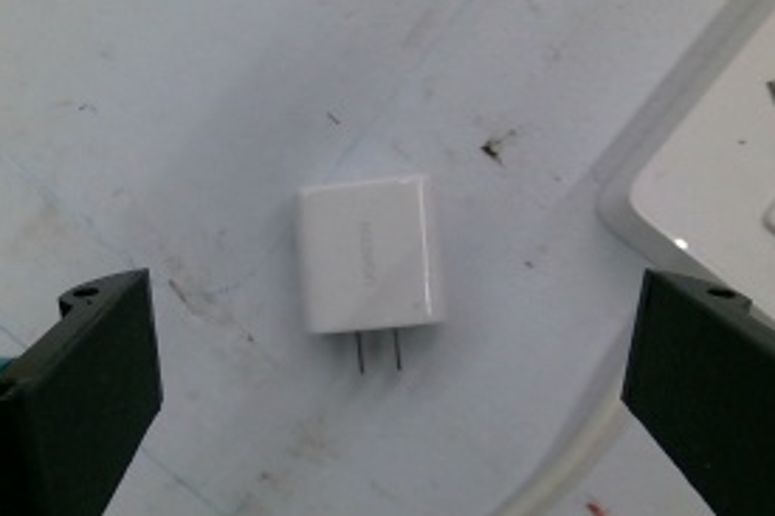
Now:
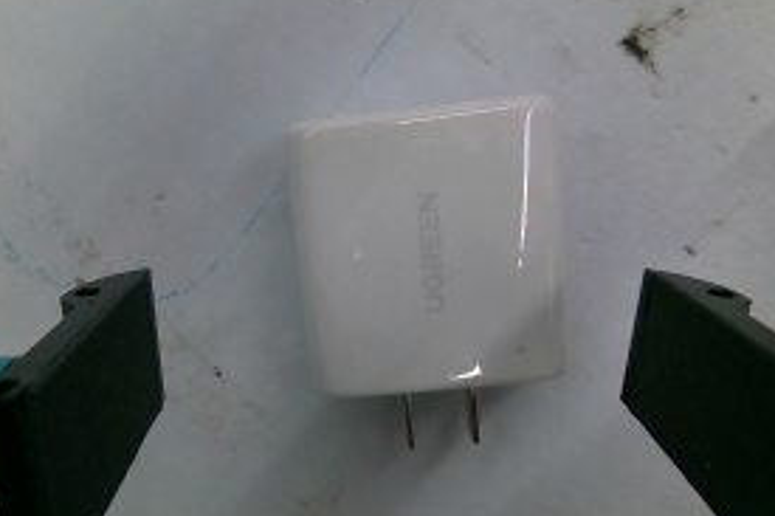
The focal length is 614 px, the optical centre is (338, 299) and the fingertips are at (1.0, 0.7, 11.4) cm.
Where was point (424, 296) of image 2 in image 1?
[364, 276]
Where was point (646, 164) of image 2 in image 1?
[500, 215]
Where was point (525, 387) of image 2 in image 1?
[435, 346]
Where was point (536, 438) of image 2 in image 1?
[443, 380]
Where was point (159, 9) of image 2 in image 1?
[225, 129]
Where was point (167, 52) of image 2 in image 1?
[228, 151]
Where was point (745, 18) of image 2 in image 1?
[548, 136]
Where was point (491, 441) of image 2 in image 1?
[416, 380]
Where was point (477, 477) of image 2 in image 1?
[407, 406]
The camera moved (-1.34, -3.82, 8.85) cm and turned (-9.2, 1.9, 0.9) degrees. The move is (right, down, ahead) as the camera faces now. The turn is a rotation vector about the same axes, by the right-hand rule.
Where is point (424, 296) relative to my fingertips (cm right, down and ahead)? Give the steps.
Same point in image 1: (364, 276)
Lens distortion: small
Without the rotation = (364, 276) rotated by (9.2, -1.9, -0.9) degrees = (343, 176)
Shift in y = 176 - 296 = -120 px
Pixels from centre = 176 - 299 = -123 px
Depth = (focal length * move down - pixels from centre * move ahead) / shift = (614 * (-3.82) - (-123) * 8.85) / (-120) = (-2345.48 - (-1088.55)) / (-120) = -1256.93 / (-120) = 10.5 cm
Right of the camera = (x - centre x) * depth / focal length = (424 - 338) * 10.5 / 614 = 1.5 cm
Down from the camera = (y - centre y) * depth / focal length = (296 - 299) * 10.5 / 614 = -0.1 cm
Offset = (right, down, depth) - fingertips = (1.5, -0.1, 10.5) - (1.0, 0.7, 11.4) = (0.5, -0.8, -0.9) cm
Between the fingers? maybe
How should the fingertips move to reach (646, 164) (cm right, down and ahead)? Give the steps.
Same point in image 1: (500, 215)
Lens distortion: small
Without the rotation = (500, 215) rotated by (9.2, -1.9, -0.9) degrees = (482, 110)
Shift in x = 482 - 646 = -164 px
Pixels from centre = 482 - 338 = 144 px
Depth = (focal length * move right - pixels from centre * move ahead) / shift = (614 * (-1.34) - 144 * 8.85) / (-164) = (-822.76 - 1274.4) / (-164) = -2097.16 / (-164) = 12.8 cm
Right of the camera = (x - centre x) * depth / focal length = (646 - 338) * 12.8 / 614 = 6.4 cm
Down from the camera = (y - centre y) * depth / focal length = (164 - 299) * 12.8 / 614 = -2.8 cm
Offset = (right, down, depth) - fingertips = (6.4, -2.8, 12.8) - (1.0, 0.7, 11.4) = (5.4, -3.5, 1.4) cm
Between the fingers? no
